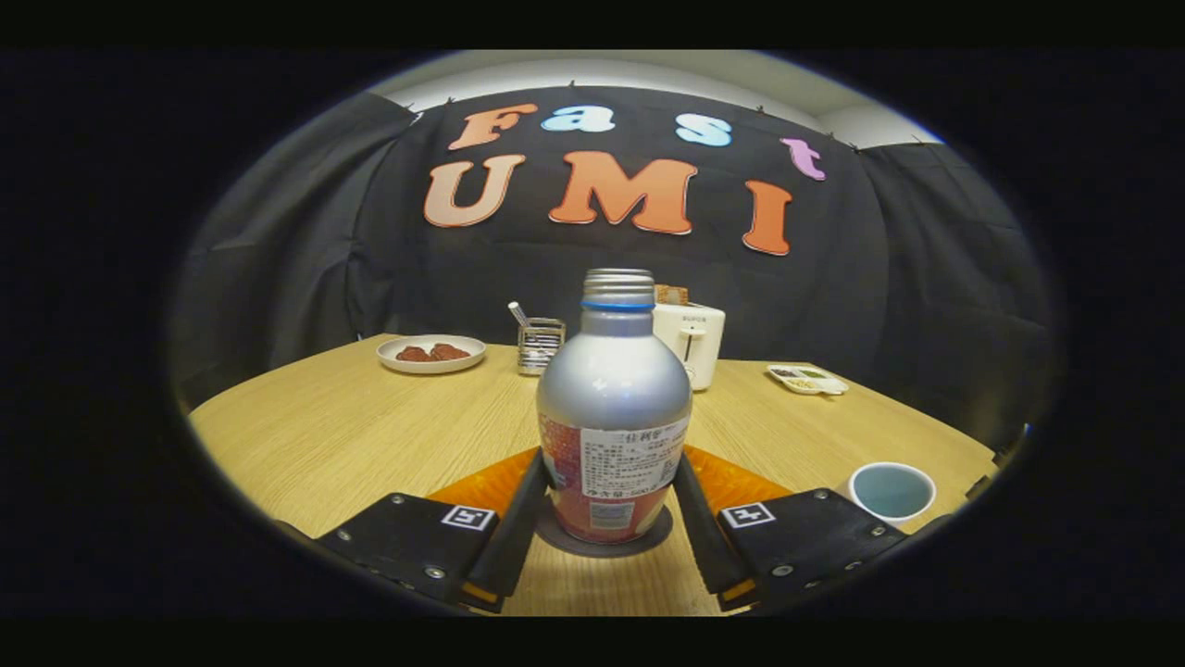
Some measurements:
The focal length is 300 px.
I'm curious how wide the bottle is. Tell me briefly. The bottle has a width of 59mm.
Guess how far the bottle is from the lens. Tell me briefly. The camera's distance to the bottle comes out to 102mm.
